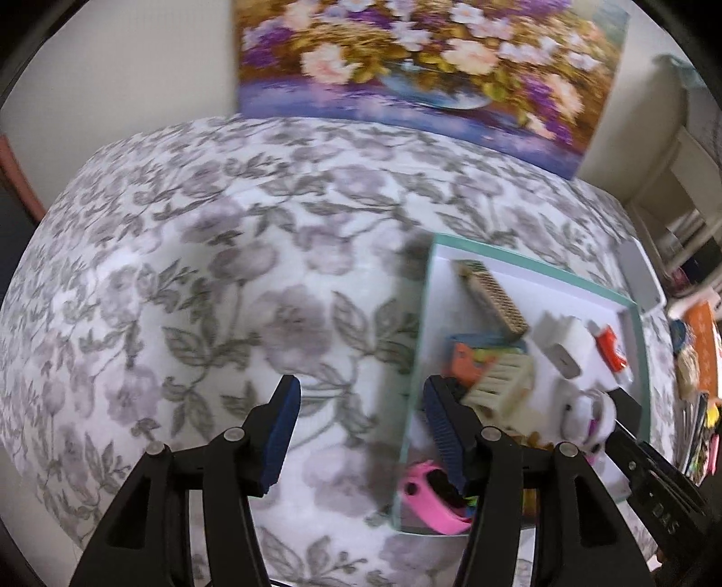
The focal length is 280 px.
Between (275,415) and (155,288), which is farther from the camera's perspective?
(155,288)

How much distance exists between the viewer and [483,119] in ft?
1.023

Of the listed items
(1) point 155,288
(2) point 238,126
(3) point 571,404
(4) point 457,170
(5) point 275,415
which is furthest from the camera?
(2) point 238,126

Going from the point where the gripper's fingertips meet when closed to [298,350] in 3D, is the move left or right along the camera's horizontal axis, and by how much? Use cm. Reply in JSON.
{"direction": "left", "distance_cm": 4.6}

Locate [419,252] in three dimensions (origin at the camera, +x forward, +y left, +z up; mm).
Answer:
(247, -55, 53)

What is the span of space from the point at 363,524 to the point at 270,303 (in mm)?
185

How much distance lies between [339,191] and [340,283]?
109mm

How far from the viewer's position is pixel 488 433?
7.3cm

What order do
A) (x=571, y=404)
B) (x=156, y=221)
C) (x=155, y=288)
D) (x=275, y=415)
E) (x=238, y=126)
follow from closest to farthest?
(x=275, y=415)
(x=571, y=404)
(x=155, y=288)
(x=156, y=221)
(x=238, y=126)

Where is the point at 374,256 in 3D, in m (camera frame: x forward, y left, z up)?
(0.243, -0.013, 0.047)

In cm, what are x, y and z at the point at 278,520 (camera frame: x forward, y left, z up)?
(14.9, 5.7, -14.9)

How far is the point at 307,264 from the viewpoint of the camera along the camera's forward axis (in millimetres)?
237

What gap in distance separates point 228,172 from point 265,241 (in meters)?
0.141

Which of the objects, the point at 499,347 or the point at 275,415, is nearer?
the point at 275,415

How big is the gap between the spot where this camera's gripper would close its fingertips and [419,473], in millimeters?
69

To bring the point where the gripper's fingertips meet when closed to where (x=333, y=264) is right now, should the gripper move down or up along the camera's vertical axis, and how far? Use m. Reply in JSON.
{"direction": "up", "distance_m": 0.074}

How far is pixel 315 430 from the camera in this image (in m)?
0.181

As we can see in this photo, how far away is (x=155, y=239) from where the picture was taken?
0.235 metres

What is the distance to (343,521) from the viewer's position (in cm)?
15.2

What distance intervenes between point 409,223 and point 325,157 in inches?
5.78

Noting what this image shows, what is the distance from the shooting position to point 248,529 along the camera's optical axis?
1.69 inches

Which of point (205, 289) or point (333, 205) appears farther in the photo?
point (333, 205)

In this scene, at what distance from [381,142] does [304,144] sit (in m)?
0.103

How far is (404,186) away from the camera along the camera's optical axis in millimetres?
279

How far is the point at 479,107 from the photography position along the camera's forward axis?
29.7 cm

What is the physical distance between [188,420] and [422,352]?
19.1 cm

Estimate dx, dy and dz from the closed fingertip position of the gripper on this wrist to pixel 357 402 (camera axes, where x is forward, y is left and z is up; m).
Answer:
(0.060, 0.001, -0.031)
